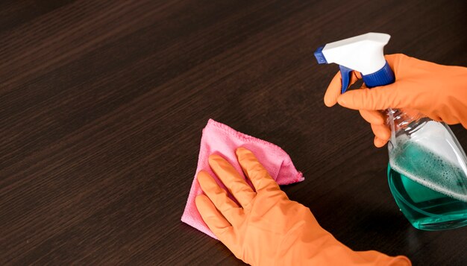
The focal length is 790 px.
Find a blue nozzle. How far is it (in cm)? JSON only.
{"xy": [380, 77], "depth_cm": 88.7}
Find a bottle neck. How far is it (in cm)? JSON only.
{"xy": [406, 121], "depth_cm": 97.8}
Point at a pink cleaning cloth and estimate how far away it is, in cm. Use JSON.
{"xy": [226, 149], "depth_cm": 103.6}
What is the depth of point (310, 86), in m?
1.10
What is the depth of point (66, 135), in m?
1.05
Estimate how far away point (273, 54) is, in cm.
113.8
